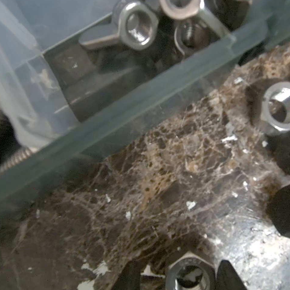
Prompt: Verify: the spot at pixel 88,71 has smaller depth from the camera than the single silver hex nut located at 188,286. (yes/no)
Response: No.

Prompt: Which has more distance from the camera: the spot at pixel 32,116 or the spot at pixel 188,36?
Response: spot at pixel 188,36

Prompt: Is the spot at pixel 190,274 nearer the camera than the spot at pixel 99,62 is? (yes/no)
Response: Yes.

